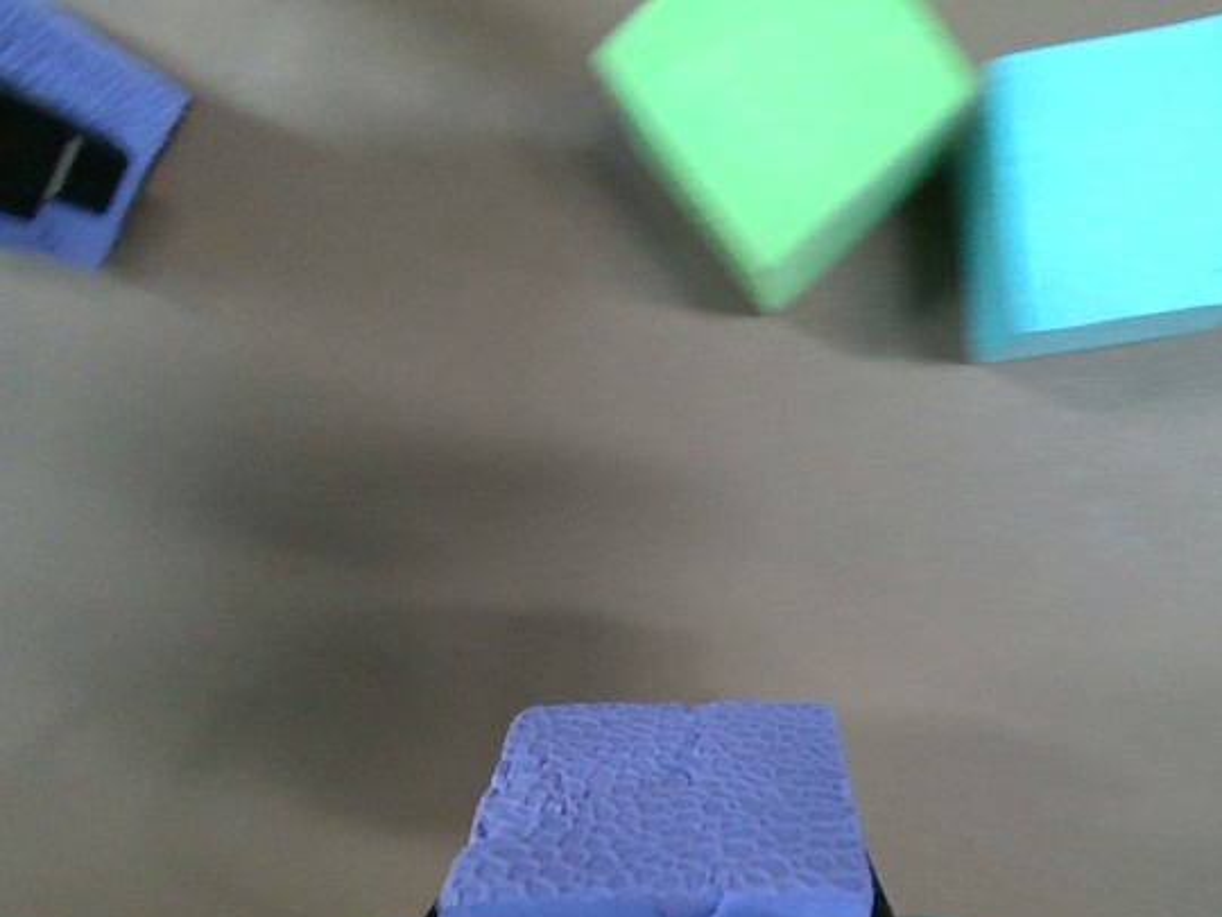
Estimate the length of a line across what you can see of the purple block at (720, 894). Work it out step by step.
Physical size ≈ 5.4 cm
Edge pixels: (442, 894), (872, 894)
Size in the image = 872 - 442 = 430 px
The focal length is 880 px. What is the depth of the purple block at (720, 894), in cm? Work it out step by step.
Depth = focal length · physical size / size in the image = 880 · 5.4 / 430 = 11.1 cm
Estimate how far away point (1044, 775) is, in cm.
25.1
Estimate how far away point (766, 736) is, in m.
0.145
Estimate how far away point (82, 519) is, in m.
0.269
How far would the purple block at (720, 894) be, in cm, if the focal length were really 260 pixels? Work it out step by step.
Depth = focal length · physical size / size in the image = 260 · 5.4 / 430 = 3.3 cm
